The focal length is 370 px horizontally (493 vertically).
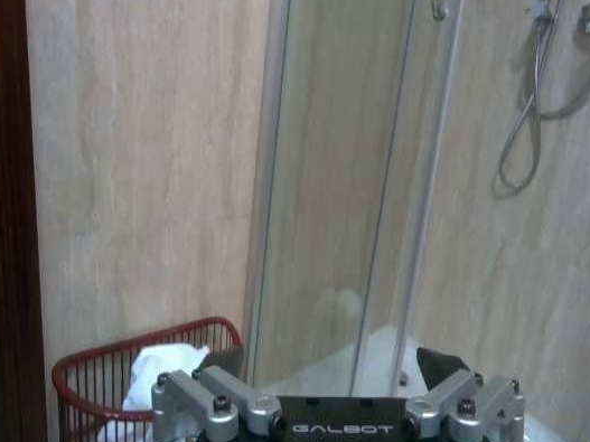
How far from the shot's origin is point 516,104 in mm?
1301

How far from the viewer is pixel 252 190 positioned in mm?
1036

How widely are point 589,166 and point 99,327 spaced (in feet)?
4.87

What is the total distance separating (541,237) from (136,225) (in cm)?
130.1

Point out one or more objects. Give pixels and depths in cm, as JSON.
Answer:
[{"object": "hamper", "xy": [90, 405], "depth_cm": 72.5}]

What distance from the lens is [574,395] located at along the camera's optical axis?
3.873ft

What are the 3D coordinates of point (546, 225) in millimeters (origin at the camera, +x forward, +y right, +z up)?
(1239, 887, -12)

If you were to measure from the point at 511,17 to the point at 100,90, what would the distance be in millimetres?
1353

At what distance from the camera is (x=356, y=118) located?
0.82 metres

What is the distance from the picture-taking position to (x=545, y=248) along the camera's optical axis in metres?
1.24

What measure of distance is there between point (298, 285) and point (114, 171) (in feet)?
1.57

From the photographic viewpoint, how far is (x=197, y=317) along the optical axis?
1.01 metres

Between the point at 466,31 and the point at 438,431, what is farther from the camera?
the point at 466,31

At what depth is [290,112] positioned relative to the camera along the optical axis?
0.97m

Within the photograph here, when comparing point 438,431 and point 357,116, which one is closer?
point 438,431

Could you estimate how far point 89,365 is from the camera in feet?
2.82

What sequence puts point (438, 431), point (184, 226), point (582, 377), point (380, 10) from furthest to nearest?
1. point (582, 377)
2. point (184, 226)
3. point (380, 10)
4. point (438, 431)

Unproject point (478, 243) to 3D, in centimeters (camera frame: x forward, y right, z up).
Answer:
(140.3, 72.5, -6.6)
